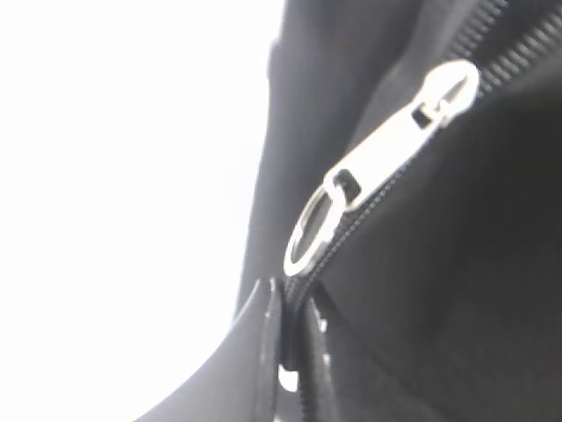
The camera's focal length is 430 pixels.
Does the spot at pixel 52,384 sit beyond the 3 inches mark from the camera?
yes
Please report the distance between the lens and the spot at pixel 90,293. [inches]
Approximately 7.4 inches.
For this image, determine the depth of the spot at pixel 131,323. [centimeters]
Depth: 17.9 centimeters.
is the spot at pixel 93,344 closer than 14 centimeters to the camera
no
